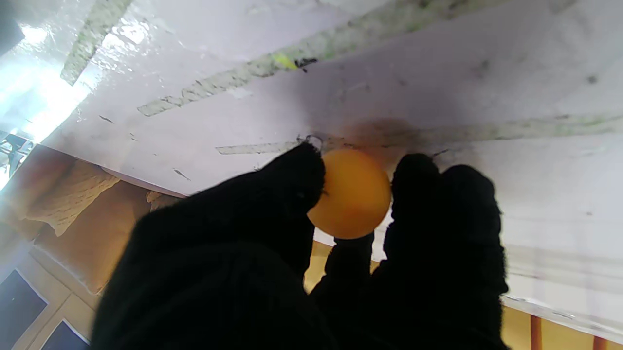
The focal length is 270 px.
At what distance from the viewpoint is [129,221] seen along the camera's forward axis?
0.564 m

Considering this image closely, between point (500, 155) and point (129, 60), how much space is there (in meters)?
0.168

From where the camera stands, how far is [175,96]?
14.4 cm

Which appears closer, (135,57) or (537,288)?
(135,57)

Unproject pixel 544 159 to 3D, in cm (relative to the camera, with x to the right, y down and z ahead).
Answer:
(7.9, -0.6, 8.8)

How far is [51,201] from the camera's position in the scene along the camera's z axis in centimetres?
70.0

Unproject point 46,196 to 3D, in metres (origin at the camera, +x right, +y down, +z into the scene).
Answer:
(-0.723, 0.051, 0.719)

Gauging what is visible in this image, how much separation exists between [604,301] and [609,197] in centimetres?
14.6

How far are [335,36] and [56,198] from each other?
0.932 metres

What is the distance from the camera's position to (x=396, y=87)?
0.279ft

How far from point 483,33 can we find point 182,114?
0.156 metres

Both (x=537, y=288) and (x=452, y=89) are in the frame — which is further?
(x=537, y=288)

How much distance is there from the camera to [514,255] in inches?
6.45

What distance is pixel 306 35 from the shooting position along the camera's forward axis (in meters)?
0.080

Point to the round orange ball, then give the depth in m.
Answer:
(350, 193), 0.107 m

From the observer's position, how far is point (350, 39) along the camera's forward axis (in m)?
0.076

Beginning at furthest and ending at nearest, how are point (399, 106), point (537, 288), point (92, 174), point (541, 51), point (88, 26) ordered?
point (92, 174) → point (537, 288) → point (88, 26) → point (399, 106) → point (541, 51)

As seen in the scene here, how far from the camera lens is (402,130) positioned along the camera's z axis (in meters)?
0.102
